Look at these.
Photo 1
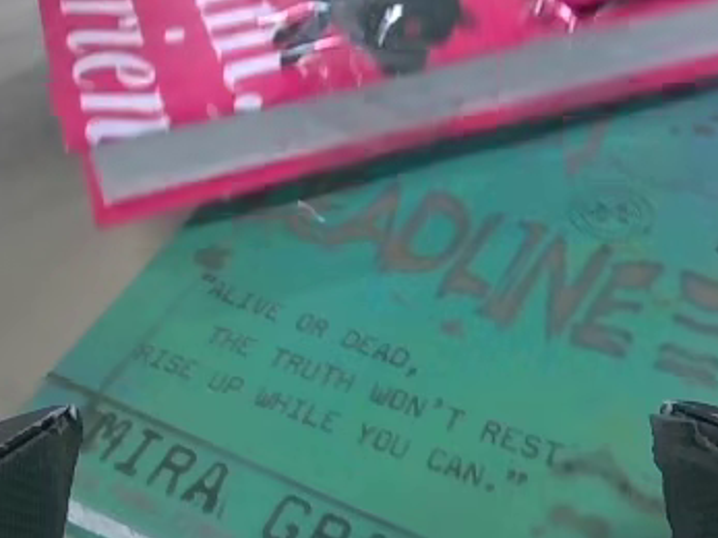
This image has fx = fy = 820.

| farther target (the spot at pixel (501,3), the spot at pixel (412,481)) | the spot at pixel (501,3) |
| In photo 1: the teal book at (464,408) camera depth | 202 mm |
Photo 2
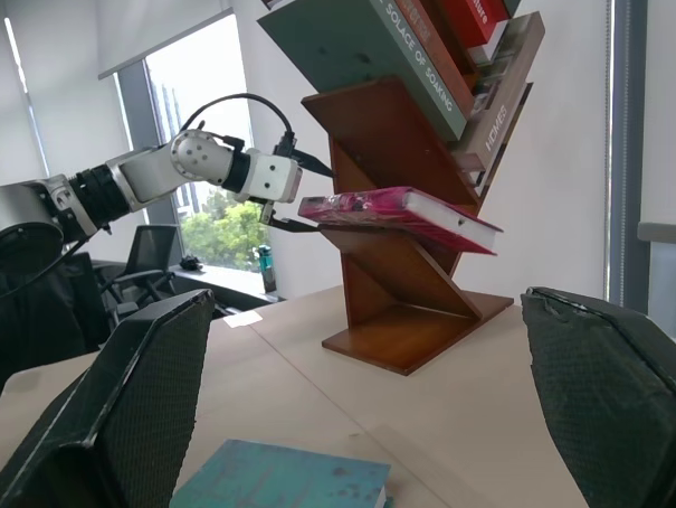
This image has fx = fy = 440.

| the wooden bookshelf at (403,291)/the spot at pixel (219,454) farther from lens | the wooden bookshelf at (403,291) |
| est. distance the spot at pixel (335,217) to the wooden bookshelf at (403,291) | 206 mm |
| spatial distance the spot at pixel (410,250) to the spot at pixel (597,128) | 481 mm |
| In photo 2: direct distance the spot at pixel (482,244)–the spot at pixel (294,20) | 324 mm |
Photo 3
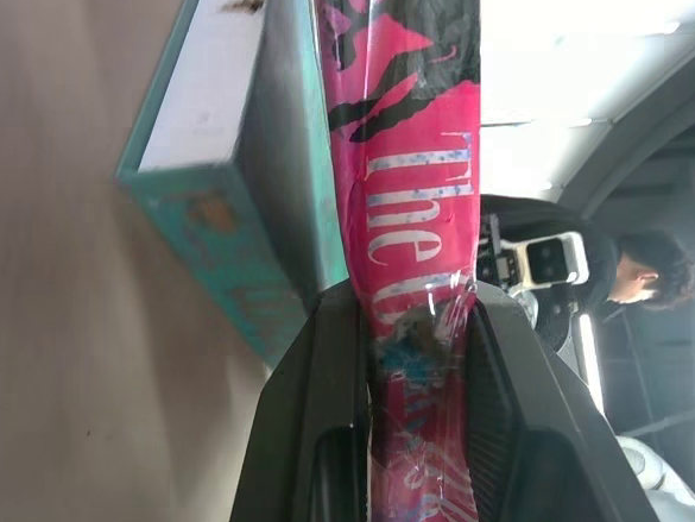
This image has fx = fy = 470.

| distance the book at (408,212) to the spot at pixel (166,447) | 92 mm |
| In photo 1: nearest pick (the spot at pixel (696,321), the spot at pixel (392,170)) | the spot at pixel (696,321) |
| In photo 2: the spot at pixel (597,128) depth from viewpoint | 779 mm |
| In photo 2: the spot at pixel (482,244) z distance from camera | 521 mm |
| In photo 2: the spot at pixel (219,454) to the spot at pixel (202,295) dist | 349 mm |
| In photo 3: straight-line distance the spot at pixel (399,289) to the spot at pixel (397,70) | 31 mm |
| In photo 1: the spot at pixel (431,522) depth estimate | 181 mm |
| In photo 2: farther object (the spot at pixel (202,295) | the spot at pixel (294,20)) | the spot at pixel (294,20) |
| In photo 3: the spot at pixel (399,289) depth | 69 mm |
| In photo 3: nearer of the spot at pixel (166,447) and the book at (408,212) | the book at (408,212) |
